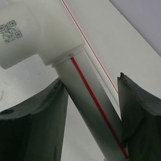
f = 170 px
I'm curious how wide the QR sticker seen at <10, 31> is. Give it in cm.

1.0 centimetres

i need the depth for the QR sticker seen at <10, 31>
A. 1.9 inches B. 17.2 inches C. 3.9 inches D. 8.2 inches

C. 3.9 inches

